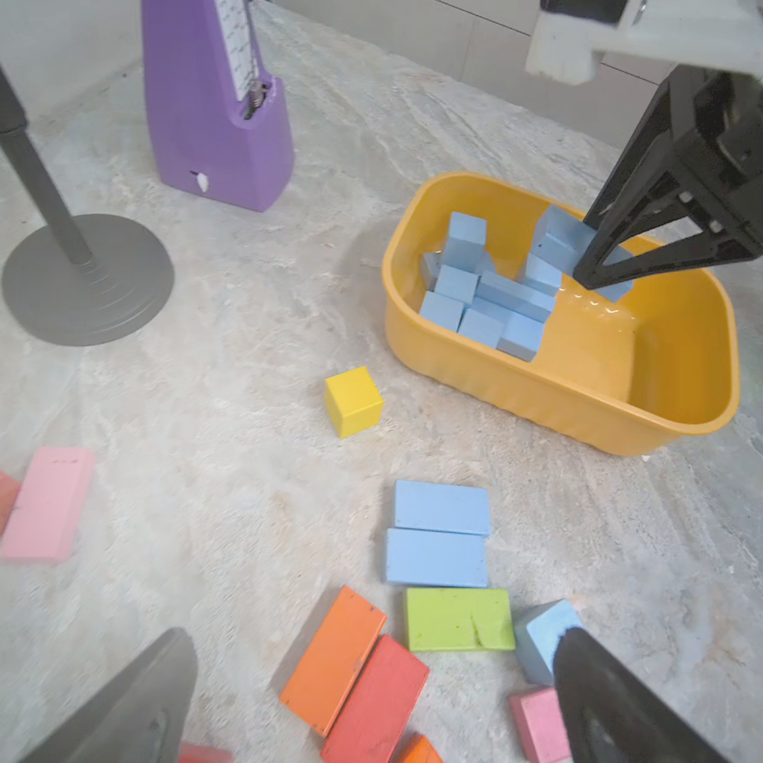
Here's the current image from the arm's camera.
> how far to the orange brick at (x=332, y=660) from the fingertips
approximately 14.0 cm
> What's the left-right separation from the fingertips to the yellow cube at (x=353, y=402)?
left by 1.6 cm
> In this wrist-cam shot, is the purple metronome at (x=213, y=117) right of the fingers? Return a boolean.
false
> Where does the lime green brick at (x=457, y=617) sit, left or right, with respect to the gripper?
right
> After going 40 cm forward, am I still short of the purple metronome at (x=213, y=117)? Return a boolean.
false
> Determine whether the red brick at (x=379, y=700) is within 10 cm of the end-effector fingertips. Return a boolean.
false
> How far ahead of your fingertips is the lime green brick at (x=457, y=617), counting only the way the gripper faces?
approximately 9.2 cm
